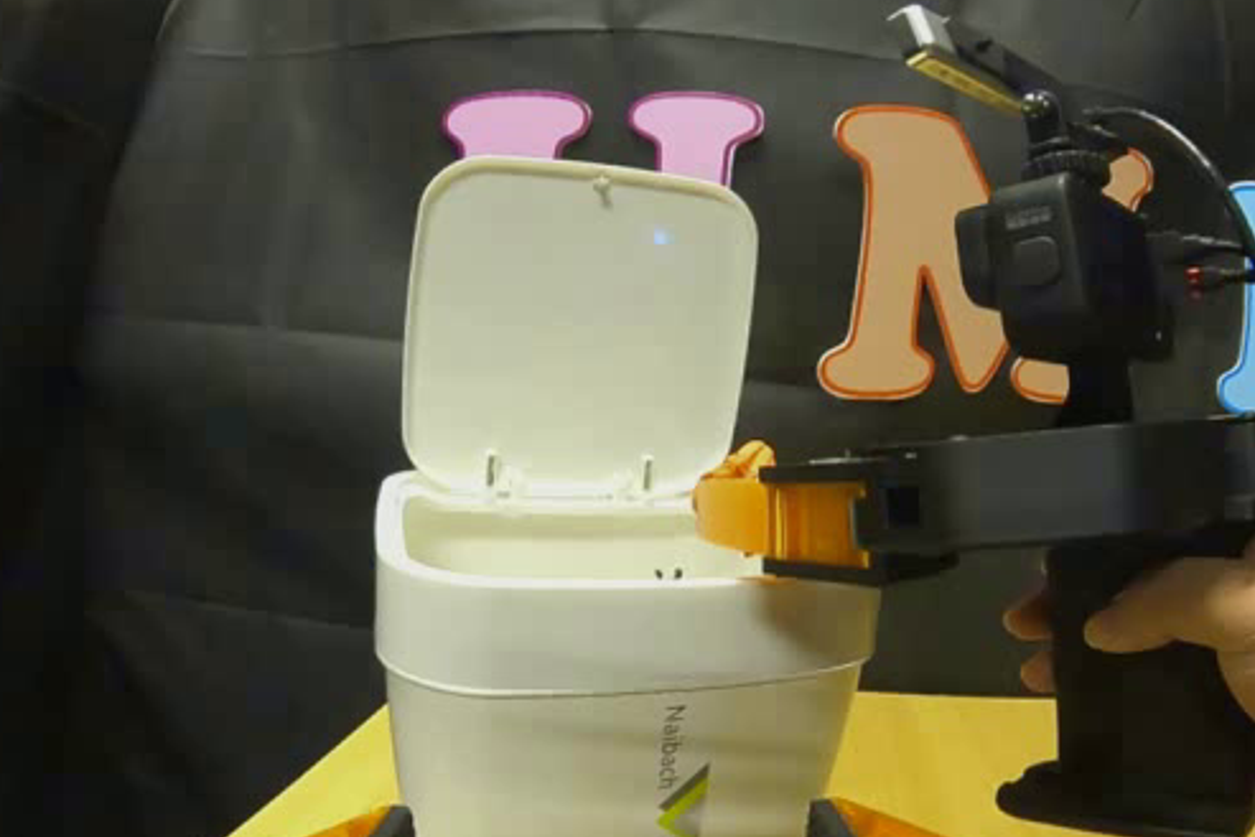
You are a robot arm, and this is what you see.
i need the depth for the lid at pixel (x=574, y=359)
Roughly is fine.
About 43 cm from the camera.
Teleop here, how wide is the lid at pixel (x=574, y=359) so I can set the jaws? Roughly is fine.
About 18 cm across.
